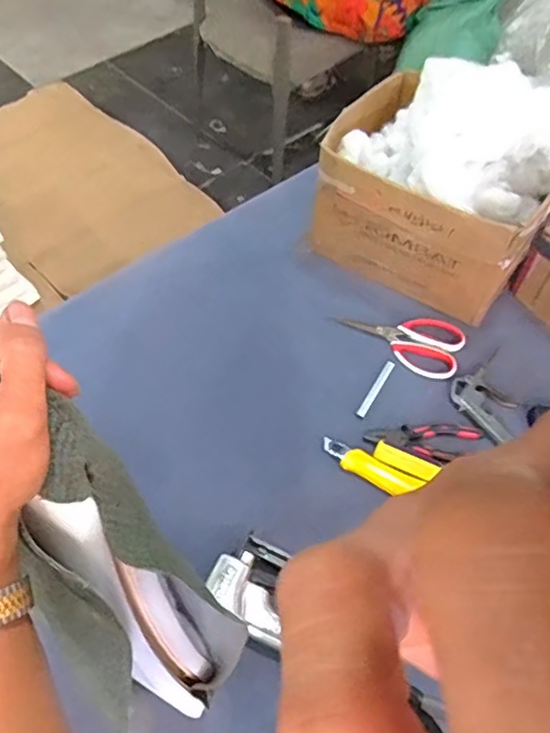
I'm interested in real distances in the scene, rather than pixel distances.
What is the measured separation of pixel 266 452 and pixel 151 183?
153.5cm

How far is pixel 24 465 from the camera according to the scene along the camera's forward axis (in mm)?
276

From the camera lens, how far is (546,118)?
800mm

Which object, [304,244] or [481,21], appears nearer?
[304,244]

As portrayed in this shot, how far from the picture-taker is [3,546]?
0.904 ft

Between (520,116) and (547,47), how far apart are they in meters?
1.50

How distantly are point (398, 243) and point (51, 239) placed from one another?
1.46m

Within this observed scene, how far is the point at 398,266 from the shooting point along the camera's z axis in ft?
2.96

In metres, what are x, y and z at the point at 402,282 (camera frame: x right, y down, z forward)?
(0.192, -0.126, 0.922)

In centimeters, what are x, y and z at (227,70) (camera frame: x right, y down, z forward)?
(-17.1, -105.5, 217.7)

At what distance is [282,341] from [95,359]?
0.27 m

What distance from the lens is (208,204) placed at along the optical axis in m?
2.03

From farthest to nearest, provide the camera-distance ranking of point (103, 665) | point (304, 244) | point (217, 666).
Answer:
1. point (304, 244)
2. point (217, 666)
3. point (103, 665)

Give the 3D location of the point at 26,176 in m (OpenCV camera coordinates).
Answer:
(-0.870, -0.661, 2.086)

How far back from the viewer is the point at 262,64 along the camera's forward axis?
201.2cm

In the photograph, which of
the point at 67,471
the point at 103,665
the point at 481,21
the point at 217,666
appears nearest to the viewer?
the point at 67,471

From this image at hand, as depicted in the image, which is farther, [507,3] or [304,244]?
[507,3]

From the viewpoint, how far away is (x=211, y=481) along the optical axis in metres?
0.83

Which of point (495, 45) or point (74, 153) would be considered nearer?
point (495, 45)

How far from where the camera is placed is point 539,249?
2.769 ft

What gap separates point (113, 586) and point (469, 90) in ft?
2.49

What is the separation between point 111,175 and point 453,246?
5.336 ft

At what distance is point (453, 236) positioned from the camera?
0.79 meters
